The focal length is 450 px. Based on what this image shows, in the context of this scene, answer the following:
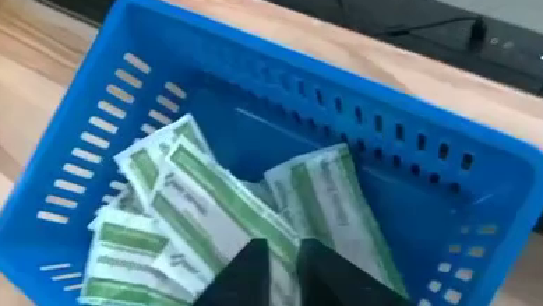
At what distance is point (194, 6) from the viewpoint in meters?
0.223

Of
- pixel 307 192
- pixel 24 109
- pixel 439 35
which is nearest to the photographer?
pixel 307 192

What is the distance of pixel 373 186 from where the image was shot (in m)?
0.177

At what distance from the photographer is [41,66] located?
0.831 ft

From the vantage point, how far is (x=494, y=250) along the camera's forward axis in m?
0.113

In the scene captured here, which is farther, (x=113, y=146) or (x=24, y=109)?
(x=24, y=109)

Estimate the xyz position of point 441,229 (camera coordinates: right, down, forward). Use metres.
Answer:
(0.061, 0.028, 0.166)

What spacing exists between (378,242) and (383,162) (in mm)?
31

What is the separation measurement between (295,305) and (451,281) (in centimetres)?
4.9

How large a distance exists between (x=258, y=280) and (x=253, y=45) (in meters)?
0.086

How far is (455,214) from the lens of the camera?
16.4cm

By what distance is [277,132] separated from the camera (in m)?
0.195

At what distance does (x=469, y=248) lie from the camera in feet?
0.450

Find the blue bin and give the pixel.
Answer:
(258,147)

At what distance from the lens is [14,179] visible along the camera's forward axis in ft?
0.786

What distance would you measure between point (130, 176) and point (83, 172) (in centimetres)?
2.6

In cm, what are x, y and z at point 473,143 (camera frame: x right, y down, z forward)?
(5.3, -0.2, 12.2)

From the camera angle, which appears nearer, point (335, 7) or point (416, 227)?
point (416, 227)
